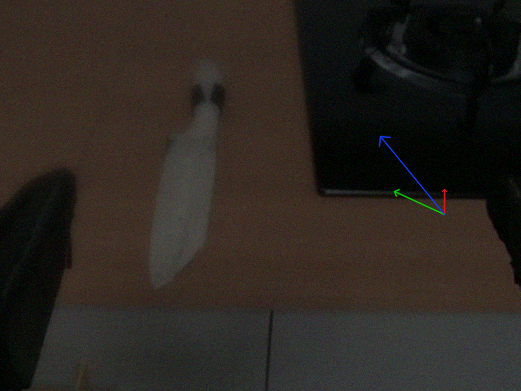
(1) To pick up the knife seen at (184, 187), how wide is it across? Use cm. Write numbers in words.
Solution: four centimetres
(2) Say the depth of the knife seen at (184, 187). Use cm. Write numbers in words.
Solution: forty-one centimetres
